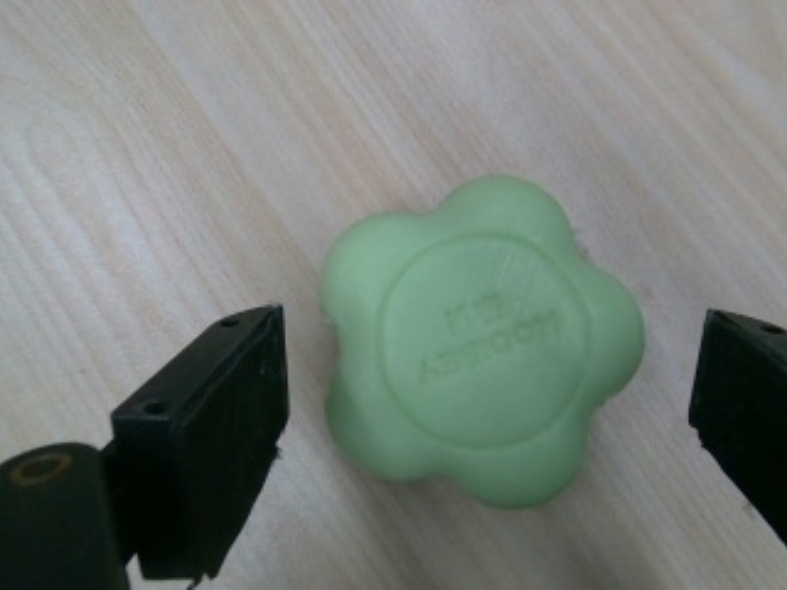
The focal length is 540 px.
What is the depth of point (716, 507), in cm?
13.3
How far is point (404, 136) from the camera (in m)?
0.133
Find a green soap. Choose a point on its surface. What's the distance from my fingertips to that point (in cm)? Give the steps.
Where the fingertips would meet: pixel (478, 335), depth ≈ 11.2 cm
Green soap: pixel (490, 330), depth ≈ 9.6 cm
Ahead = object depth - fingertip depth = 9.6 - 11.2 = -1.6 cm
Right of the fingertips ≈ 0.1 cm
Down from the fingertips ≈ -0.2 cm
Total distance = √(ahead² + right² + down²) = √((-1.6)² + 0.1² + (-0.2)²) = 1.6 cm
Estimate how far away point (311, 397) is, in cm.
12.8
